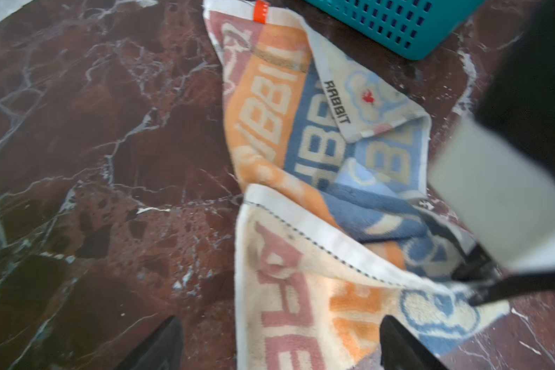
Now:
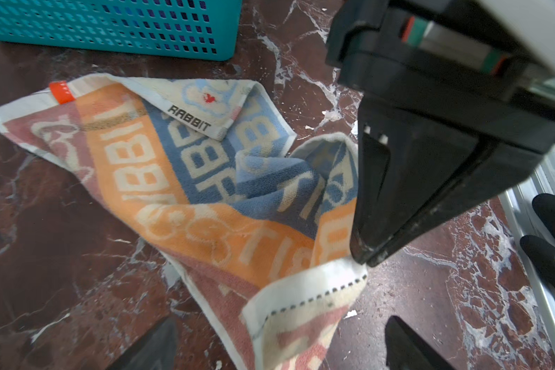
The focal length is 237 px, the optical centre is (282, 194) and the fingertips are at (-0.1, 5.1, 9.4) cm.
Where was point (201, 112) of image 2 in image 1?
[351, 105]
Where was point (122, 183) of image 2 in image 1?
[246, 112]
